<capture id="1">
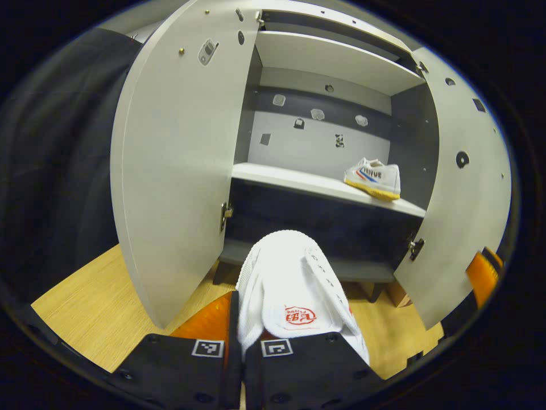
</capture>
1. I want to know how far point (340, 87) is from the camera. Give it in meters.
0.515
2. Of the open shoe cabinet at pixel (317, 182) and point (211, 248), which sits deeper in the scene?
open shoe cabinet at pixel (317, 182)
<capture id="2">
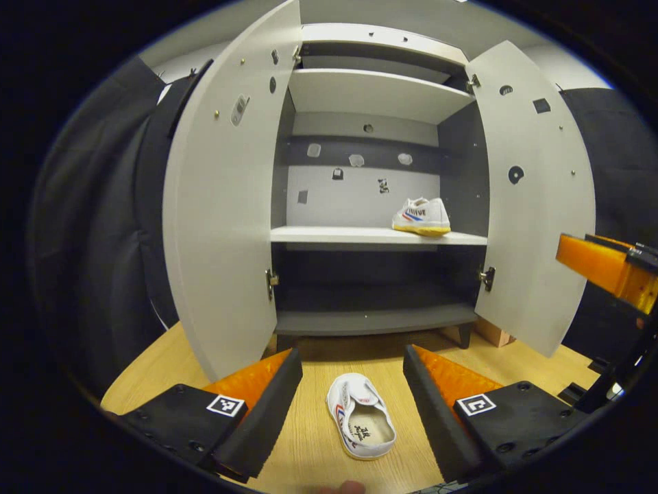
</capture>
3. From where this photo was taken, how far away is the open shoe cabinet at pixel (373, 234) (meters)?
0.413
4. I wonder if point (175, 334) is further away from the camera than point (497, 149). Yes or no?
Yes.
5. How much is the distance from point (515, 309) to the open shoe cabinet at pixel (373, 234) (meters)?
0.342
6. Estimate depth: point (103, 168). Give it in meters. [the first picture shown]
0.588
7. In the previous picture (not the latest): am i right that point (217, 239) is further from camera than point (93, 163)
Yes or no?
No.
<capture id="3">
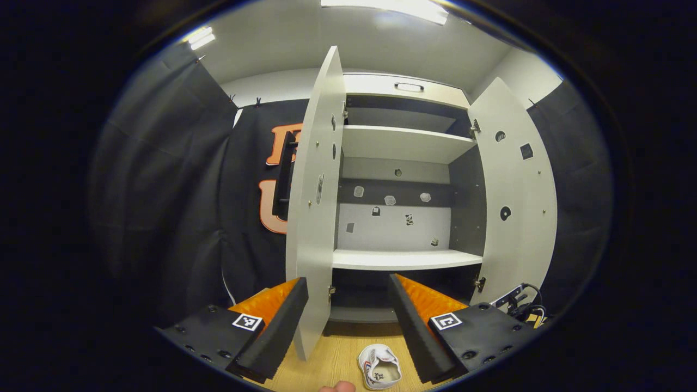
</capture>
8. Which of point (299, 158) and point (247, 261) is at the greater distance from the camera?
point (247, 261)
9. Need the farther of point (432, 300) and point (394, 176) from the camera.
point (394, 176)
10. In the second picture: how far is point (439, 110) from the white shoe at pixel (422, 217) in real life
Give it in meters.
0.481
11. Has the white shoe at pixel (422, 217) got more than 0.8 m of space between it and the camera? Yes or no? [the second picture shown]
No.
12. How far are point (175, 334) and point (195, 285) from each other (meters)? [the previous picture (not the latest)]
0.537
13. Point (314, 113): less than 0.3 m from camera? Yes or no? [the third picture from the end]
No.
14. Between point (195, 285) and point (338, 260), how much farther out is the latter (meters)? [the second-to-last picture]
0.508
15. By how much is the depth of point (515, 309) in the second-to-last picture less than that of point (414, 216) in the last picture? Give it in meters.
0.442
